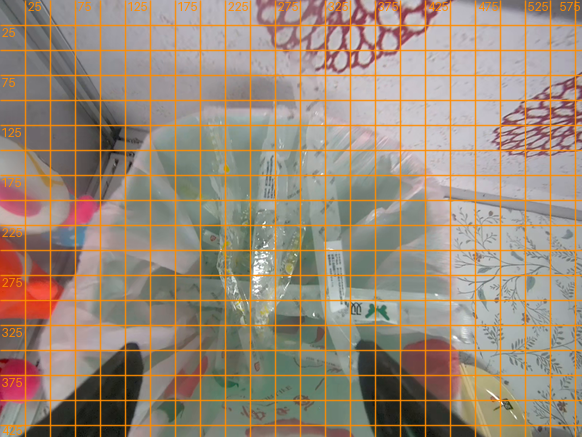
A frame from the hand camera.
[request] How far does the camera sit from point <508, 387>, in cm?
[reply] 40.5
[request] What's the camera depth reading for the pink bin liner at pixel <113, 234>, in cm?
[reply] 13.1
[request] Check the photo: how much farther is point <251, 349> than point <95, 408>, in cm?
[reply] 12.6
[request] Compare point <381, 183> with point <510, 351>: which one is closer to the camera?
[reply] point <381, 183>
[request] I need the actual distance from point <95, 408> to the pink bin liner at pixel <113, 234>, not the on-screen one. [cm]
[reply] 9.7
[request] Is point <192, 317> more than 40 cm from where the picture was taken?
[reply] no
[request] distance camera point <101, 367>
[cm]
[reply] 6.8
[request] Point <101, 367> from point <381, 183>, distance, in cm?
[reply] 19.2
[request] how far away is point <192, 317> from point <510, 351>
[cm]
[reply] 48.1
